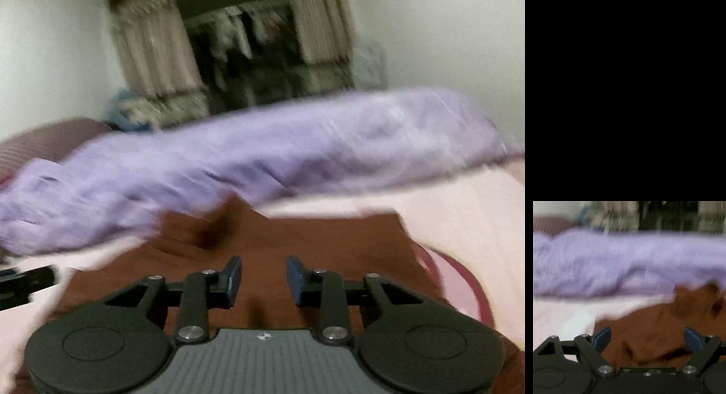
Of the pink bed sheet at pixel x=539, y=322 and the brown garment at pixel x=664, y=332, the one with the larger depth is the pink bed sheet.
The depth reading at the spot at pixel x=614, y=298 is 43.8 centimetres.
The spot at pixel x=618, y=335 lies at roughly 26.9 centimetres from the camera.
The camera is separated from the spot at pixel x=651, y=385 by 5.0 centimetres.
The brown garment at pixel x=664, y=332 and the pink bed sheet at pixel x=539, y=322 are 35.5 centimetres apart.
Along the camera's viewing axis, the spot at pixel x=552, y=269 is 59.4 centimetres out.
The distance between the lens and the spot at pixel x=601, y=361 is 7.0 centimetres.
